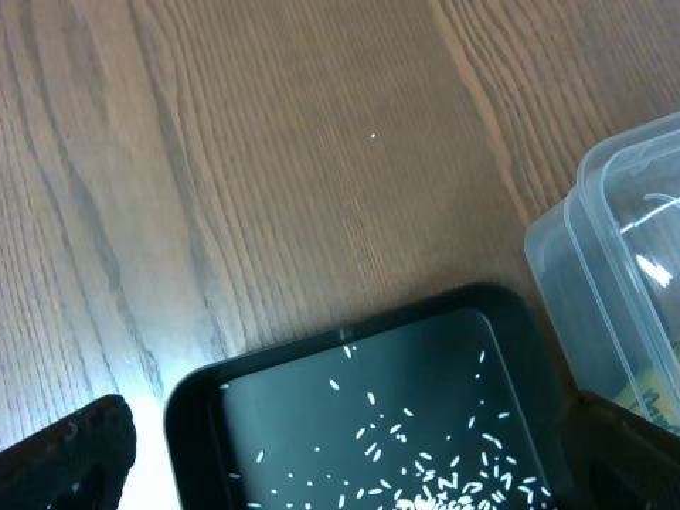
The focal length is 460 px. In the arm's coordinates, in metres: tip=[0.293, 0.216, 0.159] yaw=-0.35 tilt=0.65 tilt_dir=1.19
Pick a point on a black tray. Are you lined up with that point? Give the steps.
Black tray: at (259, 404)
Spot straight below the gripper: (333, 374)
Error right in the image ≈ -0.042 m
Error up in the image ≈ -0.016 m
Image right, in the arm's axes = (cos(yaw), sin(yaw)) = (cos(-0.35), sin(-0.35)) = (0.939, -0.343)
Image up, in the arm's axes = (-sin(yaw), cos(yaw)) = (0.343, 0.939)
Move = error right · image right + error up · image up = -0.042 · (0.939, -0.343) + (-0.016) · (0.343, 0.939) = (-0.045, -0.001) m
Goal = tip + move = (0.293, 0.216) + (-0.045, -0.001) = (0.248, 0.215) m
Distance to move = √((-0.045)² + (-0.001)²) = 0.045 m
Lined up (within 0.02 m)? 0.045 ≥ 0.02, so no
